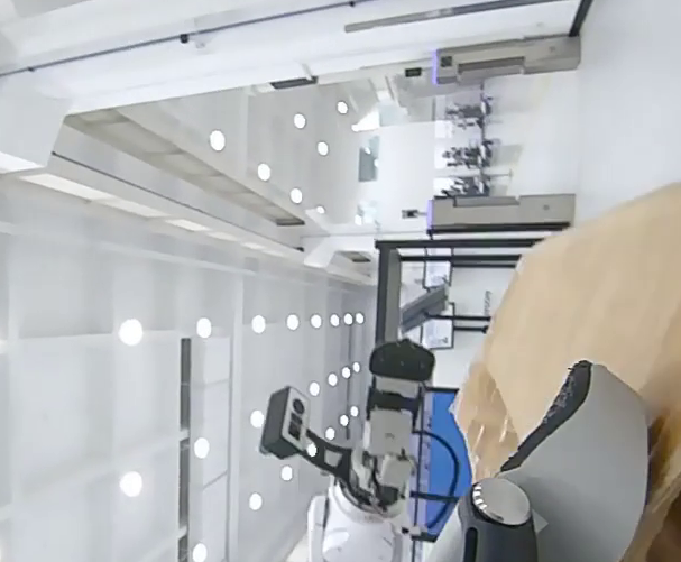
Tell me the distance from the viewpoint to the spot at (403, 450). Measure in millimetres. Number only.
497
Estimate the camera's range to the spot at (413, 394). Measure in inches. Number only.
20.4
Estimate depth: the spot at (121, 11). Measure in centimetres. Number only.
407.1
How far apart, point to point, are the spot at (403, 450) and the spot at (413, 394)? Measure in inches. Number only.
2.1
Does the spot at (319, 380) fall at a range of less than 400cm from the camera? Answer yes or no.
No
